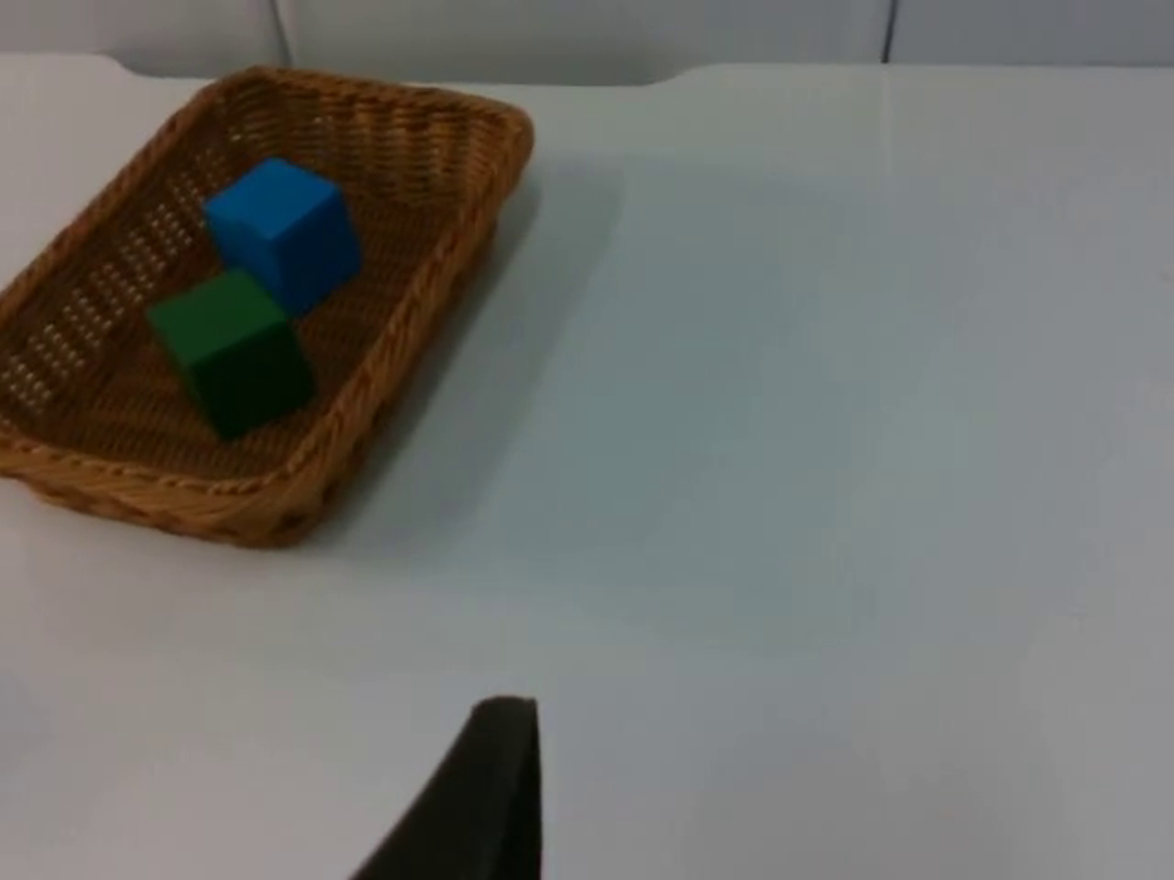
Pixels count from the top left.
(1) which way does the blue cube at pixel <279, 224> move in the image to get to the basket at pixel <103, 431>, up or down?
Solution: down
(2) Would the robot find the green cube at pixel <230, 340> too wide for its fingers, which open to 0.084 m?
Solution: No
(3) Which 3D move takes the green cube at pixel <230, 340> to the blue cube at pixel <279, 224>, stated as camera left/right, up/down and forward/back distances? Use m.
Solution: right: 0.007 / up: 0.062 / forward: 0.054
